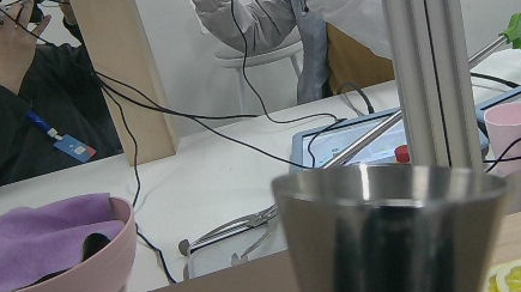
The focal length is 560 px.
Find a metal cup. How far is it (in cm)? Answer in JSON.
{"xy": [391, 242], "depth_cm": 16.2}
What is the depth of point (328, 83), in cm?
135.7
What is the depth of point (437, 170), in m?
0.232
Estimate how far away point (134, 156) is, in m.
1.083
